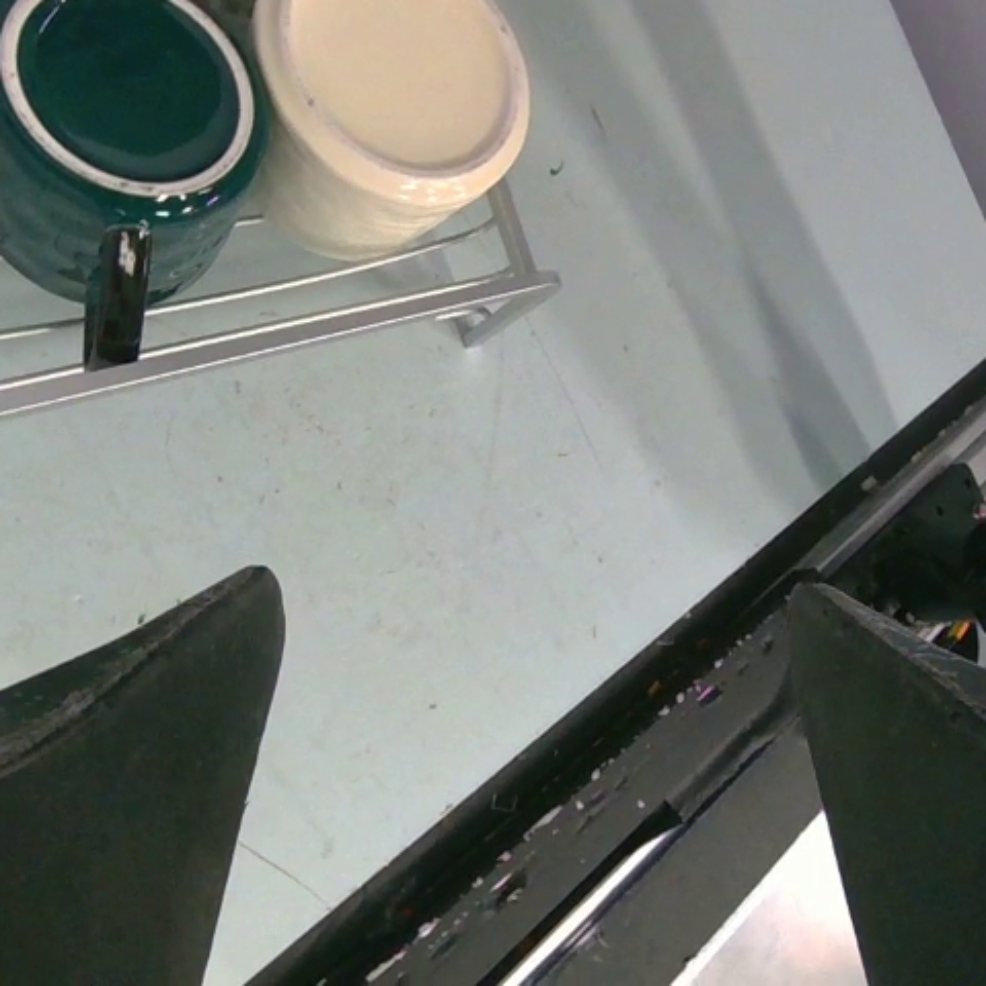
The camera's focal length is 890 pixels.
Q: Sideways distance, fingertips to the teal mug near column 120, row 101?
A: left 12.1 cm
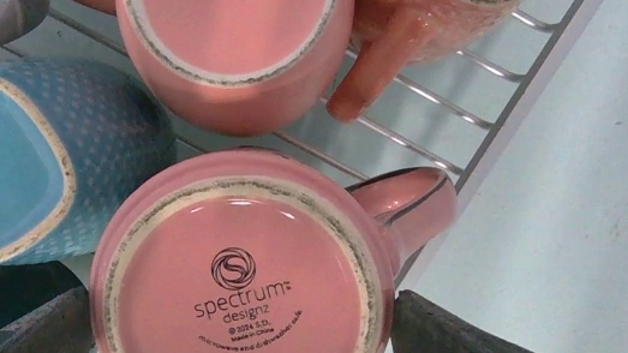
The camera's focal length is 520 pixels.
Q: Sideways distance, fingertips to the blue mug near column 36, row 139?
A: left 5.7 cm
